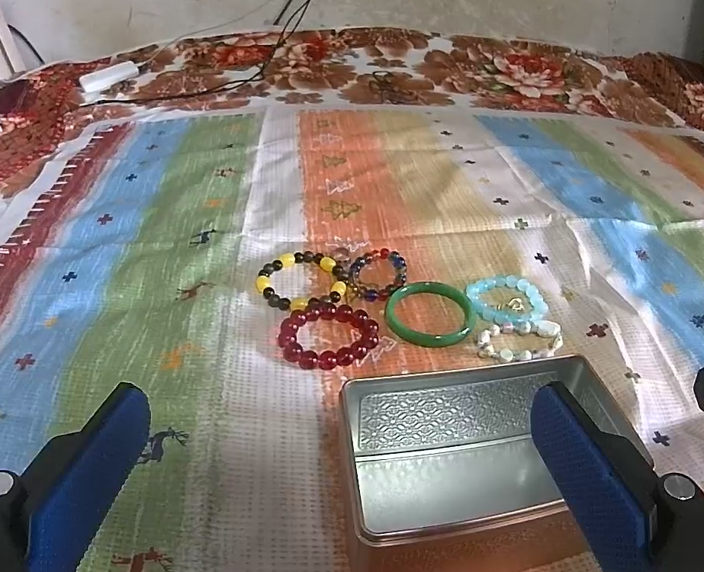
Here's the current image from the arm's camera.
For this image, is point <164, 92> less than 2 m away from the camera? Yes
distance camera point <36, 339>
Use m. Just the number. 0.326
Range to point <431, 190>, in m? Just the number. 0.552
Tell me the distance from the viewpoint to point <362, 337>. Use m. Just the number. 0.351
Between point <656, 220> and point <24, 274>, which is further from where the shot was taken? point <656, 220>
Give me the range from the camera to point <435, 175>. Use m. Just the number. 0.588
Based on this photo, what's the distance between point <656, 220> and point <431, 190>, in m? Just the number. 0.306
